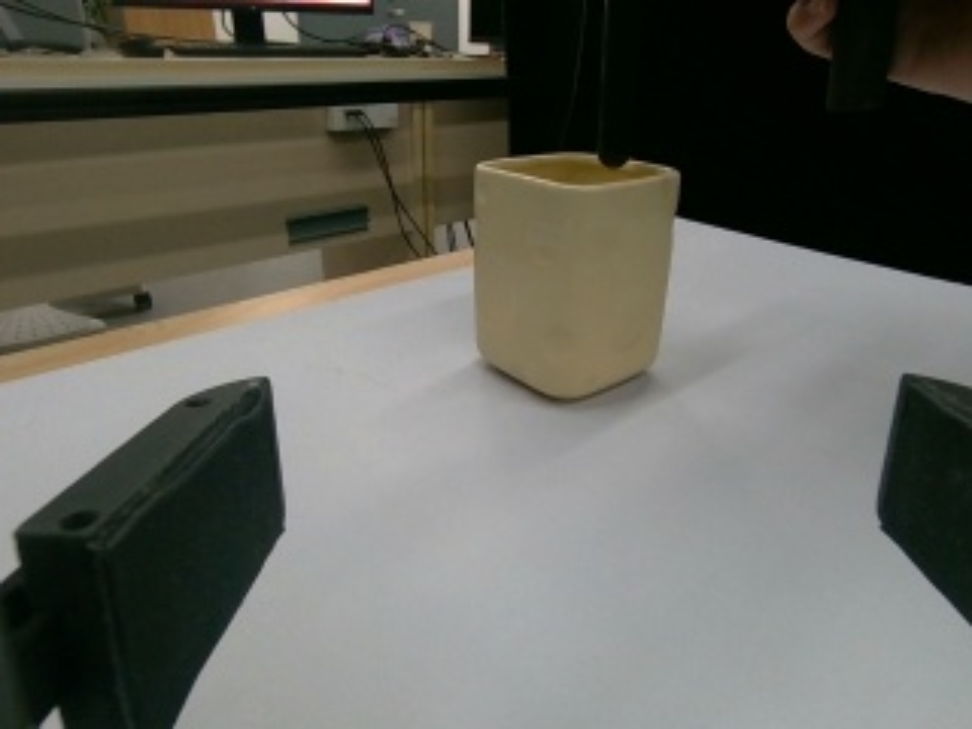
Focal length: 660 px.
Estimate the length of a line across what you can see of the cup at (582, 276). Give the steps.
Real span ≈ 9.9 cm
Edge pixels: (475, 276), (669, 276)
Span in the image = 669 - 475 = 194 px
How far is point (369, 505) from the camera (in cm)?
26.0
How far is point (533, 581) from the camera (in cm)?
22.5
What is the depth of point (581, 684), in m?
0.188
